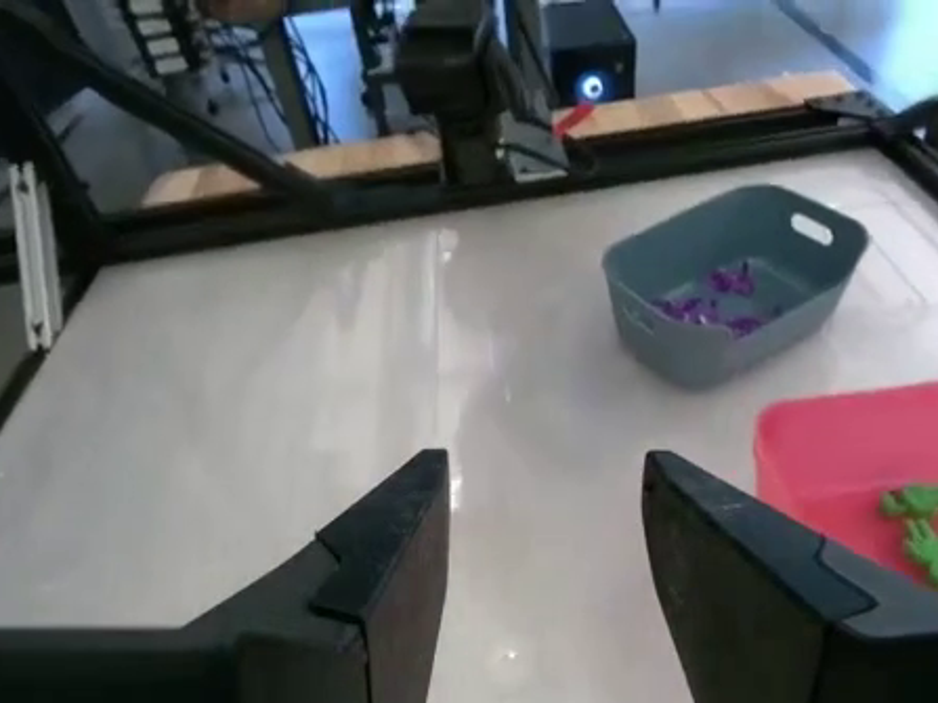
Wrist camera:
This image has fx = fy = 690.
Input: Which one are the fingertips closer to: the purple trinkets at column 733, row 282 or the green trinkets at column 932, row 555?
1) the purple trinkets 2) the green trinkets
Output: 2) the green trinkets
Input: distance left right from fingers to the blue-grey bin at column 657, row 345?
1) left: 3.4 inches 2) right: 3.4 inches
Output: 2) right: 3.4 inches
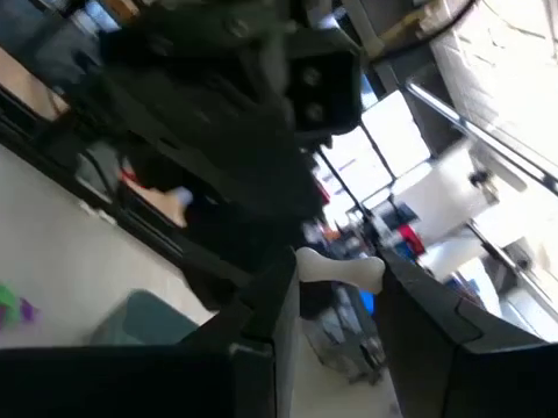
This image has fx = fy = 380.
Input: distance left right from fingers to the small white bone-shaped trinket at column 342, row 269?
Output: Left: 0.1 inches
